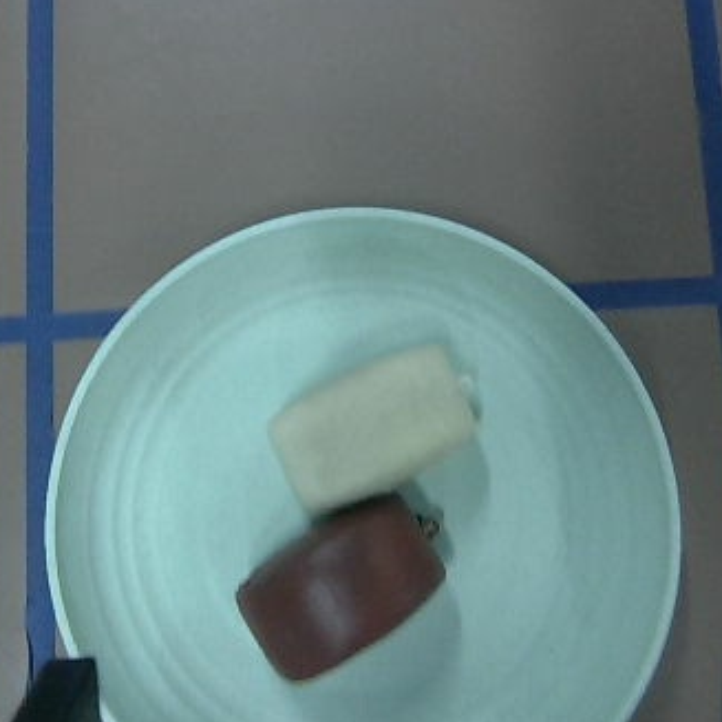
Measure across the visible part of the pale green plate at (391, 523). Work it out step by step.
Physical span ≈ 19.9 cm
Edge pixels: (47, 523), (678, 523)
Span in the image = 678 - 47 = 631 px
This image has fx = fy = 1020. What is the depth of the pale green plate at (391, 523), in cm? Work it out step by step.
Distance = focal length · physical span / span in the image = 1020 · 19.9 / 631 = 32.2 cm
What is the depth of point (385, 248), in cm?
34.3
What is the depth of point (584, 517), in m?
0.34
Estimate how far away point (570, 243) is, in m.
0.36
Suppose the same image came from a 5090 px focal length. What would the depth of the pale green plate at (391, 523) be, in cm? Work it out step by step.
Distance = focal length · physical span / span in the image = 5090 · 19.9 / 631 = 160.5 cm
